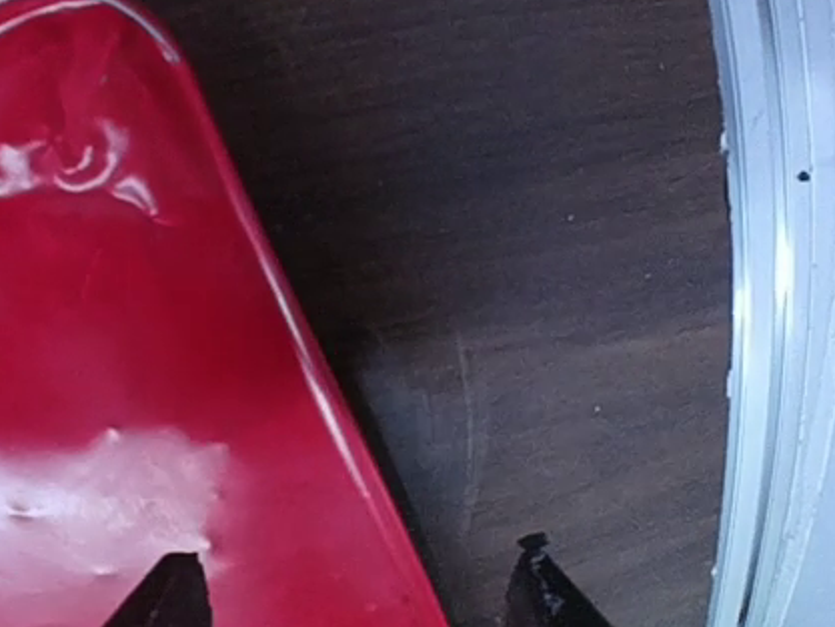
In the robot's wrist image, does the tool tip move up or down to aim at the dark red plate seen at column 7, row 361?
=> Up.
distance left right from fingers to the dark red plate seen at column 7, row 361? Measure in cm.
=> 6.2 centimeters to the left.
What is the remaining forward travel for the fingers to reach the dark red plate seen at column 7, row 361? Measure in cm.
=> 2.7 centimeters.
